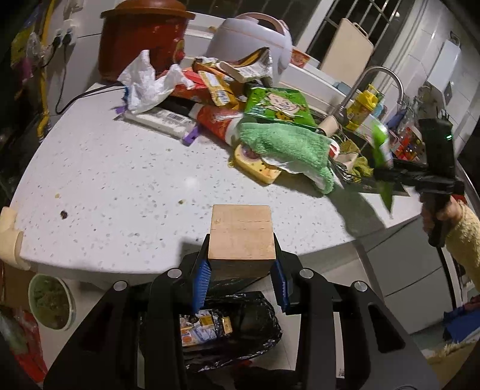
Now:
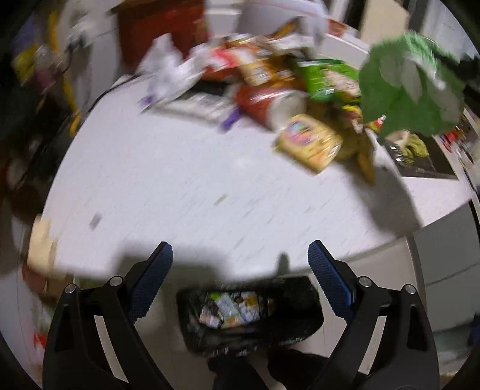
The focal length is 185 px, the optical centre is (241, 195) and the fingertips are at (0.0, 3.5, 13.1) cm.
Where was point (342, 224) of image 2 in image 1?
[290, 228]
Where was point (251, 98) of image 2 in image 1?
[212, 117]
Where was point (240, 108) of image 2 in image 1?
[201, 126]
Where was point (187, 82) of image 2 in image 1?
[159, 96]
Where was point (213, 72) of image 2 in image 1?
[182, 90]
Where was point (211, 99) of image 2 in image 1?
[176, 115]
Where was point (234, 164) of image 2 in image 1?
[194, 173]
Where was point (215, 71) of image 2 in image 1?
[184, 90]
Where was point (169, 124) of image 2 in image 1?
[137, 133]
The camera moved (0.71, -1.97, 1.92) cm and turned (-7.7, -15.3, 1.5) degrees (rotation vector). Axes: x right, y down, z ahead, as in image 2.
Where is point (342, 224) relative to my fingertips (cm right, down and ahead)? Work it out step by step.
In image 1: (290, 228)
Lens distortion: too large to triangulate
Depth by eye ≈ 16.0 cm
Right of the camera ≈ 9.9 cm
Down from the camera ≈ 2.9 cm
Offset = (right, down, depth) - fingertips = (9.9, 2.9, 16.0) - (0.0, 3.5, 13.1) = (9.9, -0.6, 2.9) cm
Between the fingers? no
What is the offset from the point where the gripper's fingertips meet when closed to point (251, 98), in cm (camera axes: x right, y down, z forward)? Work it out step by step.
In image 1: (212, 117)
Lens distortion: too large to triangulate
Depth by eye ≈ 19.6 cm
Right of the camera ≈ 1.2 cm
Down from the camera ≈ -11.4 cm
Offset = (right, down, depth) - fingertips = (1.2, -11.4, 19.6) - (0.0, 3.5, 13.1) = (1.2, -14.9, 6.5) cm
Between the fingers? no
